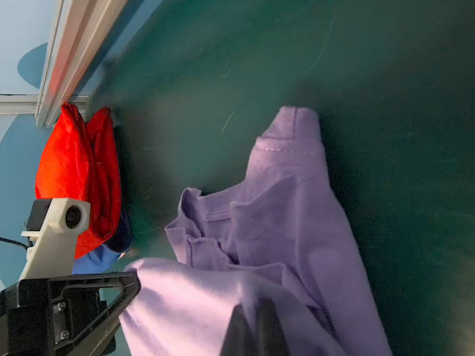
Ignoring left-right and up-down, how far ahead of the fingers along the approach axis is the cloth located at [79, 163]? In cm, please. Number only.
30.0
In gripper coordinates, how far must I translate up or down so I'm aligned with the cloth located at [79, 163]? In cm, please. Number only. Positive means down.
+11.2
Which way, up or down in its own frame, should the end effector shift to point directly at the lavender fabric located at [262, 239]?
down
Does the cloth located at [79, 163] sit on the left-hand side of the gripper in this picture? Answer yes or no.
Yes.
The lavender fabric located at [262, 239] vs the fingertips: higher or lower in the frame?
Higher.
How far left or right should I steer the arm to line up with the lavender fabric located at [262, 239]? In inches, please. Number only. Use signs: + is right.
+0.4
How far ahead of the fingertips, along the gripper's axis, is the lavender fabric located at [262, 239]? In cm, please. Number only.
6.0
